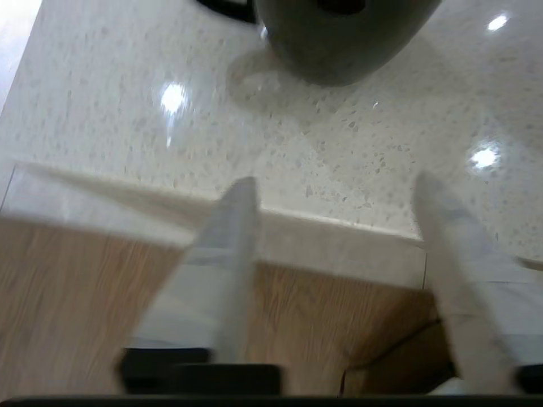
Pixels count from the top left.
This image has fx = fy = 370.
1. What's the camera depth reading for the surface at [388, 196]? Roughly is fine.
roughly 0.19 meters
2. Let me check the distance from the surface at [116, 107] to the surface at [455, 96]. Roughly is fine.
roughly 0.19 meters
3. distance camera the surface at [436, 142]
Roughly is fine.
roughly 0.20 meters
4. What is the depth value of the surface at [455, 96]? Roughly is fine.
roughly 0.20 meters
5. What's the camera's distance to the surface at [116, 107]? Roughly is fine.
roughly 0.21 meters
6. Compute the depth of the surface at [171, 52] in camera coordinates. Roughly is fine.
roughly 0.21 meters
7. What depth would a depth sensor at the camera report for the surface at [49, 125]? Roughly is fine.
roughly 0.21 meters
